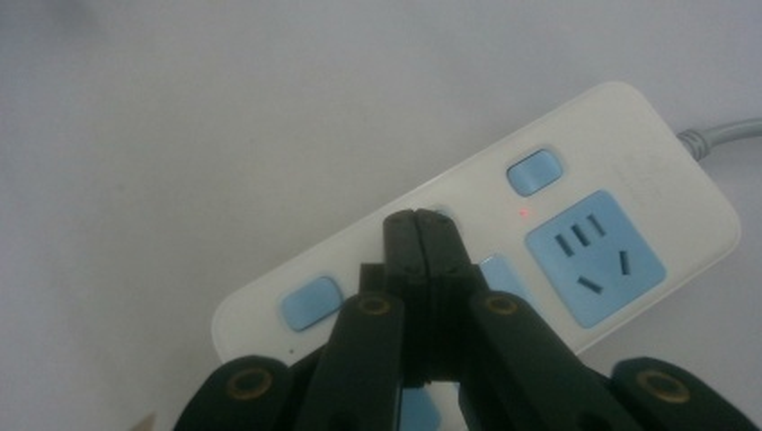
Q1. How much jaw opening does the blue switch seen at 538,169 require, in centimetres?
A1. about 1 cm

